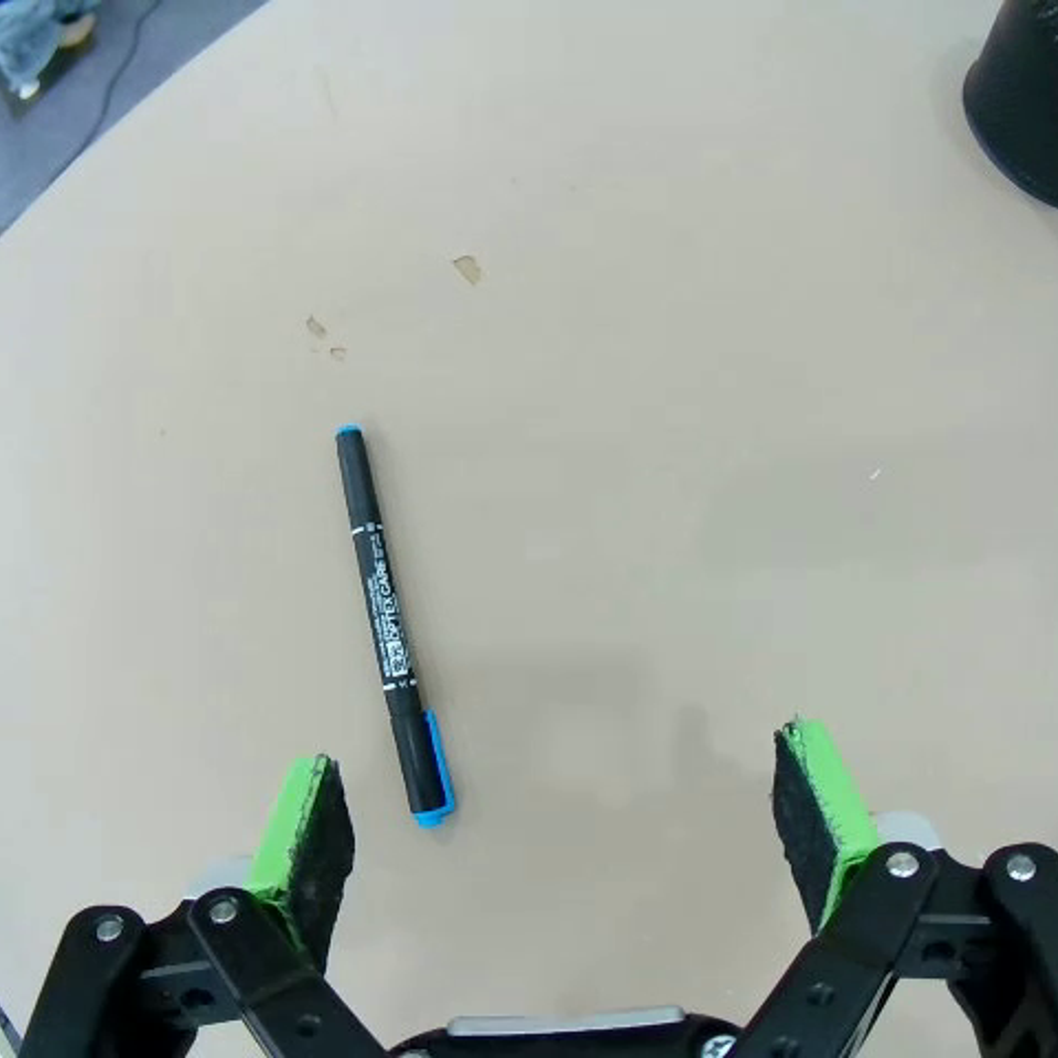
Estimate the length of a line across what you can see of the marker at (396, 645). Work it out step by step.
Actual size ≈ 13.3 cm
Edge pixels: (346, 426), (437, 825)
Size in pixels = √((437 − 346)² + (825 − 426)²) = 409 px
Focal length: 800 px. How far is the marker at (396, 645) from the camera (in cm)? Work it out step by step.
Depth = focal length × actual size ÷ size in pixels = 800 × 13.3 ÷ 409 = 26.0 cm
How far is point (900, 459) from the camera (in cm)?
23.5
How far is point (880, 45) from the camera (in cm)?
24.9
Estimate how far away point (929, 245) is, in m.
0.24
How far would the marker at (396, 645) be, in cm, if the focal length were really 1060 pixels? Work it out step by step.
Depth = focal length × actual size ÷ size in pixels = 1060 × 13.3 ÷ 409 = 34.5 cm
